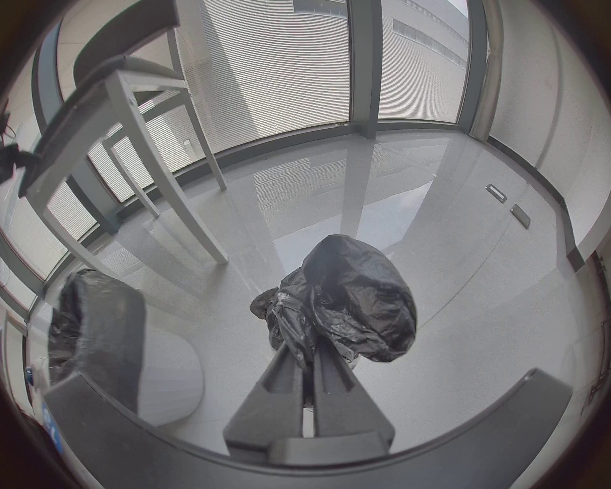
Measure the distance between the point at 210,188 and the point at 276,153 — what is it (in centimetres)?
36.4

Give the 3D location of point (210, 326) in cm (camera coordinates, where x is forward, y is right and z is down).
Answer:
(29.6, -20.0, 17.3)

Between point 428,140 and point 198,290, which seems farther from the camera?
point 428,140

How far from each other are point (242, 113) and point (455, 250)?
98.5cm

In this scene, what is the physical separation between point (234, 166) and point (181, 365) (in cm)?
78.5

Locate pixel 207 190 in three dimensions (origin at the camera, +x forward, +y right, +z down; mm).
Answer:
(612, -409, -225)

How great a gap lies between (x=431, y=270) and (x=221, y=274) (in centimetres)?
49.7

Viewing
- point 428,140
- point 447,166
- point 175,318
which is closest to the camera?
point 175,318

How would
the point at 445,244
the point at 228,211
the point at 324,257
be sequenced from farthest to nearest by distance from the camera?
1. the point at 228,211
2. the point at 445,244
3. the point at 324,257

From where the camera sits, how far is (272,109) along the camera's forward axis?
0.666 metres

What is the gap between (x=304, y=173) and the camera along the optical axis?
23.79 inches

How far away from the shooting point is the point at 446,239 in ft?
1.202

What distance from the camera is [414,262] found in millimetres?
341

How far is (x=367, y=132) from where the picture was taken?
773 mm

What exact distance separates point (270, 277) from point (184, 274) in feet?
0.822

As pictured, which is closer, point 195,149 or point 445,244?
point 445,244

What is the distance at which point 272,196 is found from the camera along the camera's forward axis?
0.531 meters

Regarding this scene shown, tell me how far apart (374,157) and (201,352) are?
0.893 m

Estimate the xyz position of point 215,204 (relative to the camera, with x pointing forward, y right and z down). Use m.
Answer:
(0.548, -0.330, -0.147)

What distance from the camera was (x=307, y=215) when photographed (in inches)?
18.27

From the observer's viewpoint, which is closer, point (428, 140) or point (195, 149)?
point (195, 149)

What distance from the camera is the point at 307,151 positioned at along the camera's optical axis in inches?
28.99

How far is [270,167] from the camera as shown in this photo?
665mm
